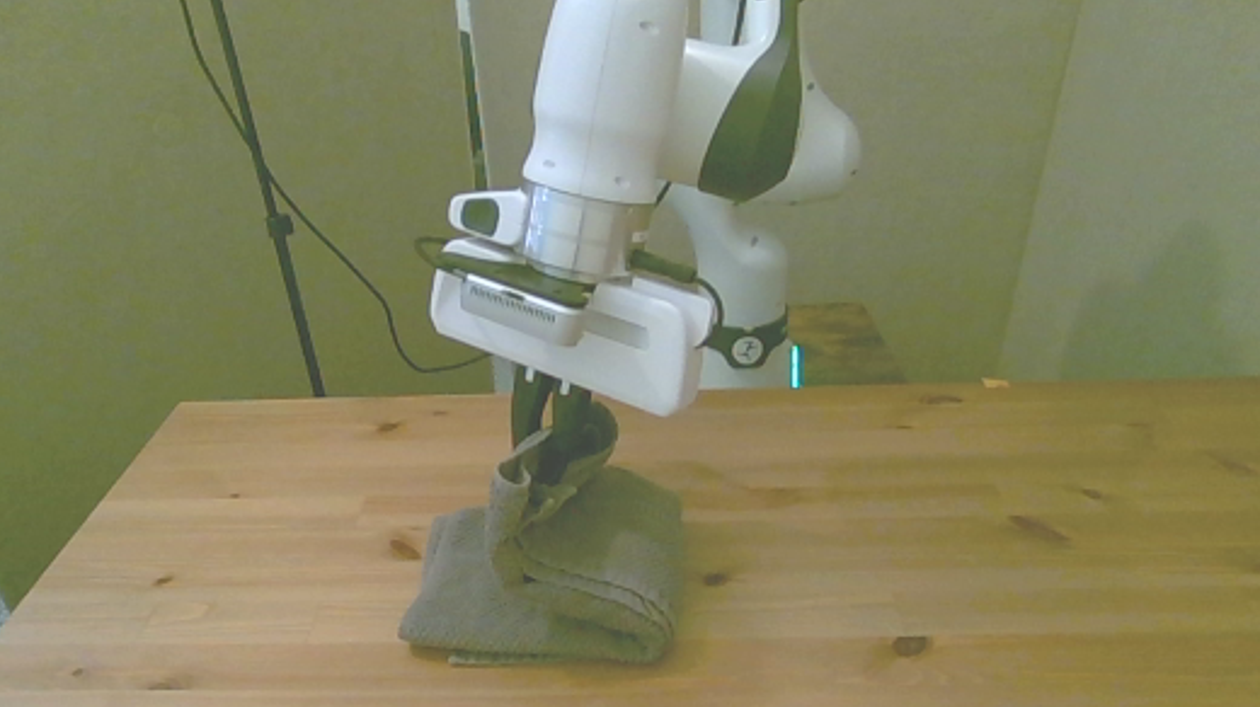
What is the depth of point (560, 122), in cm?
56.1
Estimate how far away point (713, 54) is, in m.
0.628
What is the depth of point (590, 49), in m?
0.540
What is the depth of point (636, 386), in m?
0.616
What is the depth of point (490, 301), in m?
0.651
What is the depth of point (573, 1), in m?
0.541
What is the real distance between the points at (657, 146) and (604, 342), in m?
0.125
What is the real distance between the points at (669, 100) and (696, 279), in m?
0.106
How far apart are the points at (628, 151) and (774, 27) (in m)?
0.178
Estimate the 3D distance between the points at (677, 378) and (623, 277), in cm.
7.6
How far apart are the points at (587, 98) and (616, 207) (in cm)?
6.4
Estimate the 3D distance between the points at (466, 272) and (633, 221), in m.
0.132
